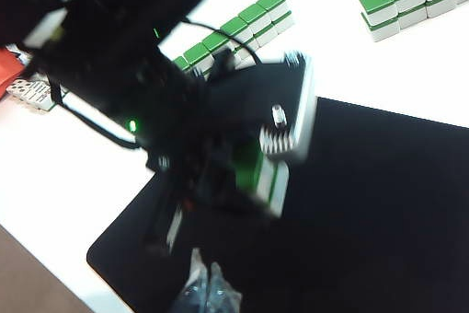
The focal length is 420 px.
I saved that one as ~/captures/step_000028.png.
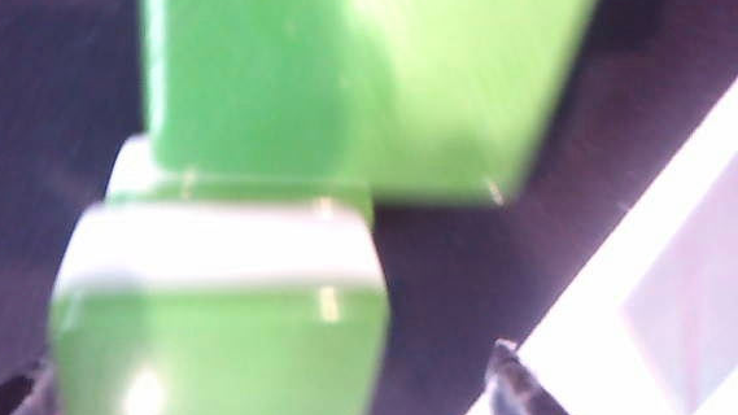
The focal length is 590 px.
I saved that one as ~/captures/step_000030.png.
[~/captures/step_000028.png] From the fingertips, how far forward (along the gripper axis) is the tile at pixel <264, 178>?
18.6 centimeters.

